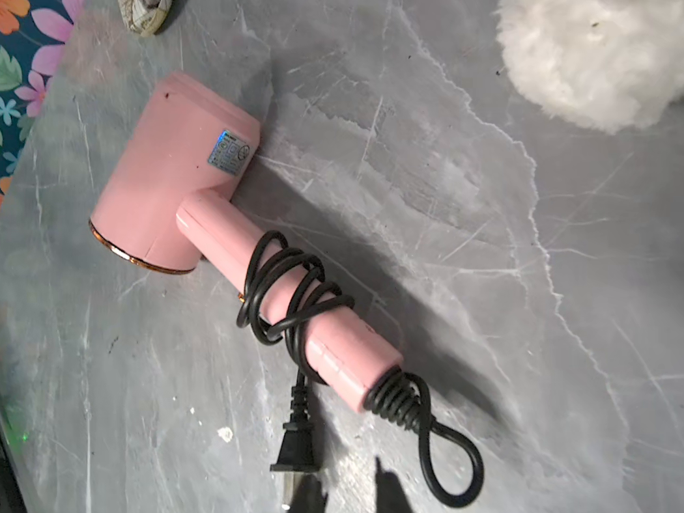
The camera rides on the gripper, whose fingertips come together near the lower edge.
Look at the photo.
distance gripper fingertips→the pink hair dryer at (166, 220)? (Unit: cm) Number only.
22.5

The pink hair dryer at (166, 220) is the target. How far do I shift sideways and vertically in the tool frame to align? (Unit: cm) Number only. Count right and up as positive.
-11.0, -2.2

